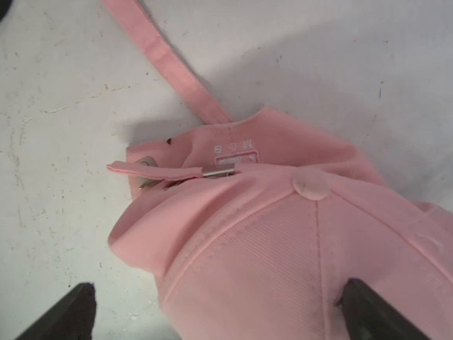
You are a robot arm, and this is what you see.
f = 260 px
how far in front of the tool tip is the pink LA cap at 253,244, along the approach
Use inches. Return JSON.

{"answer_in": 0.5}

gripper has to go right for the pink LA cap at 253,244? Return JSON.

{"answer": true}

